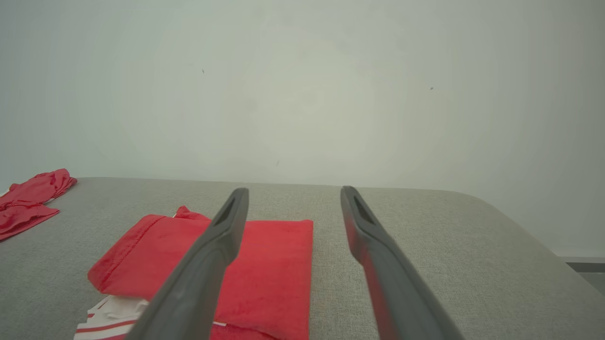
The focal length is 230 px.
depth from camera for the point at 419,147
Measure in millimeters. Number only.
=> 594
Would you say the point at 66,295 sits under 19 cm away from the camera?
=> nope
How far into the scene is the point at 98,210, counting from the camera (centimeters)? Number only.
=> 39.5
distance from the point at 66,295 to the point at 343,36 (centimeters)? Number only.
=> 64.5
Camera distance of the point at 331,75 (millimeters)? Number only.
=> 554
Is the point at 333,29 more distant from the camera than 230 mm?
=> yep
